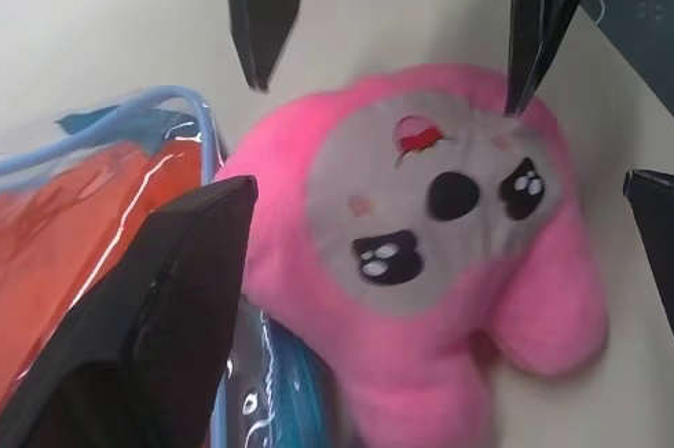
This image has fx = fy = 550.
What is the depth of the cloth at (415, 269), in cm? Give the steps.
True size ≈ 9.0 cm
Endpoints: (261, 309), (582, 227)
Size in the image = sqrt((582 - 261)^2 + (309 - 227)^2) = 331 px
Distance from the camera = focal length * true size / size in the image = 550 * 9.0 / 331 = 15.0 cm
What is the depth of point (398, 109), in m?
0.157
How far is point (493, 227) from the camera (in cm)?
14.2
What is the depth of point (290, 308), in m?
0.136
